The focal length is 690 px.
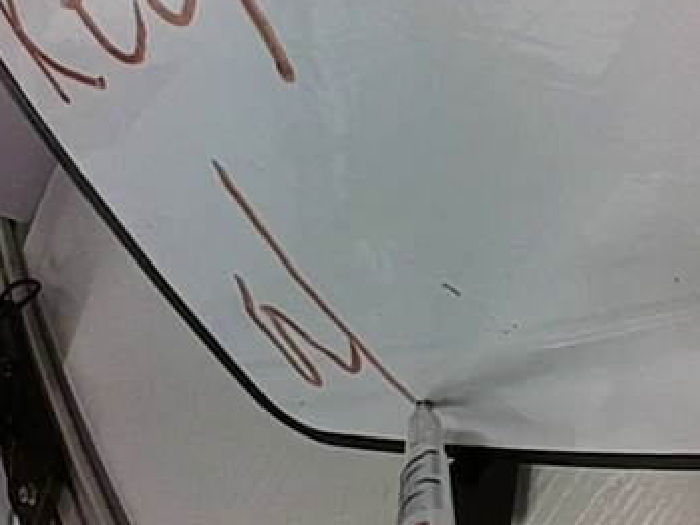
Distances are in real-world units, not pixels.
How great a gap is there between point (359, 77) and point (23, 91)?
0.11 meters

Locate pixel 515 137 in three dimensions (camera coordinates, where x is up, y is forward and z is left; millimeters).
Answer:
(19, 102, -25)

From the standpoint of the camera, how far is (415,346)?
15.5 cm

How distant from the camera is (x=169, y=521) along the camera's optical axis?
1.037 feet

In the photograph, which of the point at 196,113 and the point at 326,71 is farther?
the point at 196,113

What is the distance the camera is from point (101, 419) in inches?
15.32

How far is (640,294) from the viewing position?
0.11 m

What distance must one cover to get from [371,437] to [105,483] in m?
0.24

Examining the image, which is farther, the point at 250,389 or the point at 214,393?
the point at 214,393

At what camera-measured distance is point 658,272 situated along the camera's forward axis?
105 mm

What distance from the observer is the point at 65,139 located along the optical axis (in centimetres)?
17.1

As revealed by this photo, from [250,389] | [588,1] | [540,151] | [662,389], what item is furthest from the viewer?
[250,389]

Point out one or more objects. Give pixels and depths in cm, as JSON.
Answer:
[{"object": "marker", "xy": [421, 491], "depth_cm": 11.9}]

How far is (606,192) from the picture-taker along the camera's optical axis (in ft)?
0.33

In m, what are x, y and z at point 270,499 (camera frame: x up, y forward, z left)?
(-0.095, 0.266, 0.033)

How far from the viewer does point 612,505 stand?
16.7 cm

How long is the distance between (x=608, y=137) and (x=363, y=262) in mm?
63

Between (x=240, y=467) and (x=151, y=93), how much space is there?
18.9 cm
